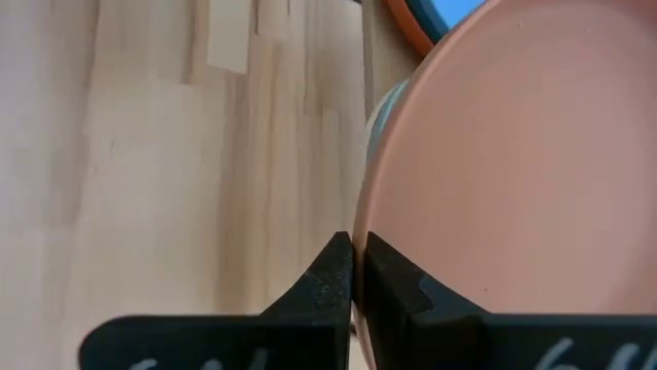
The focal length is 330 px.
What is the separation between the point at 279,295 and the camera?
34.0 cm

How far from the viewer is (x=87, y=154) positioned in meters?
0.268

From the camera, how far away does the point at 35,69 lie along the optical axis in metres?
0.258

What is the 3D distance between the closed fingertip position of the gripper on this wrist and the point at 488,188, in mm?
62

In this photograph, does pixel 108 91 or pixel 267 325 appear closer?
pixel 267 325

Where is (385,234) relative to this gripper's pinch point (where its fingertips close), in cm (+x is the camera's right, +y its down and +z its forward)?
(1.0, -0.2, 0.6)

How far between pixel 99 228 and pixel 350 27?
37.8cm

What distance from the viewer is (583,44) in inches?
5.26

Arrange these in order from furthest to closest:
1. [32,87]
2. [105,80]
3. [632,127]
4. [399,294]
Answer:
1. [105,80]
2. [32,87]
3. [632,127]
4. [399,294]

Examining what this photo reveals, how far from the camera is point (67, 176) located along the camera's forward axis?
0.848 feet

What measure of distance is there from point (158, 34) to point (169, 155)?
117 mm

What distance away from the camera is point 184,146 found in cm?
31.0

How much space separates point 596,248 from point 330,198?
0.269 meters

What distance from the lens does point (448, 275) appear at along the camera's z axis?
129 mm

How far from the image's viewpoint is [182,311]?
289 mm

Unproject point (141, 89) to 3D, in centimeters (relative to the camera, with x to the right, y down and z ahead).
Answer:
(-16.8, -8.8, 29.7)

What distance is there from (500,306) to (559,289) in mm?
34

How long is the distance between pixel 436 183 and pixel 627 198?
10.4 centimetres

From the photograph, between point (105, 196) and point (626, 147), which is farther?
point (105, 196)

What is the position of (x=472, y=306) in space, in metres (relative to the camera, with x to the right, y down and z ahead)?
(0.027, 0.022, 0.062)

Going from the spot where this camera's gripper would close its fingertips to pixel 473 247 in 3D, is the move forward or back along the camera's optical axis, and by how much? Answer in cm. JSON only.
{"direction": "forward", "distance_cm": 2.4}

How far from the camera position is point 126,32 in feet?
0.974

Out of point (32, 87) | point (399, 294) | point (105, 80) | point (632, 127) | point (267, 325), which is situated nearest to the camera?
point (267, 325)

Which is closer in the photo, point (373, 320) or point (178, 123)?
point (373, 320)

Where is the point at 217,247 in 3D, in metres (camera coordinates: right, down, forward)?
(-0.104, 0.056, 0.313)

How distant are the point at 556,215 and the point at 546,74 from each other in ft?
0.198

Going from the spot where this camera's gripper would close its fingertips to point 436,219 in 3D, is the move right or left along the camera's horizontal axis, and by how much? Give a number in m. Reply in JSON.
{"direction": "right", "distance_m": 0.031}
